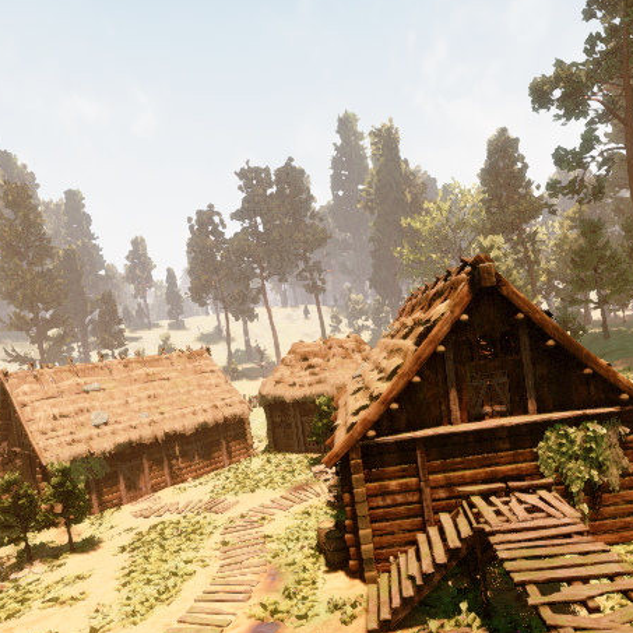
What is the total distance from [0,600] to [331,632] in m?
11.8

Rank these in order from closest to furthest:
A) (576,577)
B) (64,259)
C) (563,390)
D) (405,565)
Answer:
(576,577) < (405,565) < (563,390) < (64,259)

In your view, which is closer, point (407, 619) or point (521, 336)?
point (407, 619)

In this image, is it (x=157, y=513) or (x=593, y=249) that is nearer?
(x=157, y=513)

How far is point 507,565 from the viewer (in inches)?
280

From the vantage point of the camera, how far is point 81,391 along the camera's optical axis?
1024 inches

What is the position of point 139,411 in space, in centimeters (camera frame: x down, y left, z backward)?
(569, 1027, -2653)

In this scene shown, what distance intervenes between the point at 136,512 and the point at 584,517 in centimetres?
1975

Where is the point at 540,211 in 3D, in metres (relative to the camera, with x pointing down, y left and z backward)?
(-11.72, -25.59, -50.52)

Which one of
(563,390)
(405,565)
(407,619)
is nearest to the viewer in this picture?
(407,619)

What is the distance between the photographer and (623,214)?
63973 mm

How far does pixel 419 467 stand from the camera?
11.2 metres

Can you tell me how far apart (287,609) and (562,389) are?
9108 mm

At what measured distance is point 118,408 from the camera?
85.8 feet

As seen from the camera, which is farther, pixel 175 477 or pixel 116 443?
pixel 175 477

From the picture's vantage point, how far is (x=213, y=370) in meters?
32.3

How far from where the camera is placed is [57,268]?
82.2m

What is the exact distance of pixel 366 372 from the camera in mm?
17690

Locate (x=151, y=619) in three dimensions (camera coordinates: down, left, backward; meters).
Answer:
(7.76, 4.18, -11.03)

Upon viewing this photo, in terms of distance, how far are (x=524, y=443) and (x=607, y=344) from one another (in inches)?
1349

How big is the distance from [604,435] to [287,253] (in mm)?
72641

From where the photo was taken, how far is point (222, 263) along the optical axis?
8014 centimetres

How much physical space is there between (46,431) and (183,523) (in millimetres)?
9457
